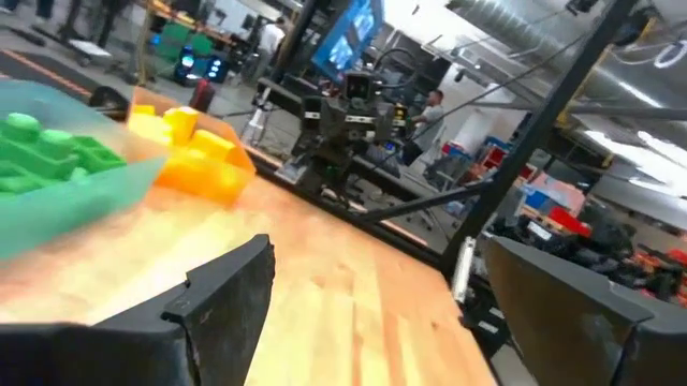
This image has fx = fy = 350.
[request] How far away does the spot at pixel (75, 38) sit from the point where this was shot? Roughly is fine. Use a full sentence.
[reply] The distance between the lens and the spot at pixel (75, 38) is 366 cm.
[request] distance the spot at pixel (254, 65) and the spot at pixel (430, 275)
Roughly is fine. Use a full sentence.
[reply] In the real scene, the spot at pixel (254, 65) and the spot at pixel (430, 275) are separated by 466 cm, point to point.
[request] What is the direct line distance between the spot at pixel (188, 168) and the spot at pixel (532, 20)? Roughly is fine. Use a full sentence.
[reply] The actual distance between the spot at pixel (188, 168) and the spot at pixel (532, 20) is close to 503 cm.
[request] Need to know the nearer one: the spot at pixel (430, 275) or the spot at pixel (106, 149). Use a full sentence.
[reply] Out of the spot at pixel (430, 275) and the spot at pixel (106, 149), closest to the camera is the spot at pixel (106, 149).
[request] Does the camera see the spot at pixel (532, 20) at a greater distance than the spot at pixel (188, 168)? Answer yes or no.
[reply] Yes.
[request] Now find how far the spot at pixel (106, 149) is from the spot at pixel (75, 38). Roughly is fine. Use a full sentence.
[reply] The spot at pixel (106, 149) lies at a distance from the spot at pixel (75, 38) of about 448 cm.
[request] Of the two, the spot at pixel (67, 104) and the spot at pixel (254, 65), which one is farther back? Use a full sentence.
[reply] Depth comparison of the spot at pixel (67, 104) and the spot at pixel (254, 65): the farther is the spot at pixel (254, 65).
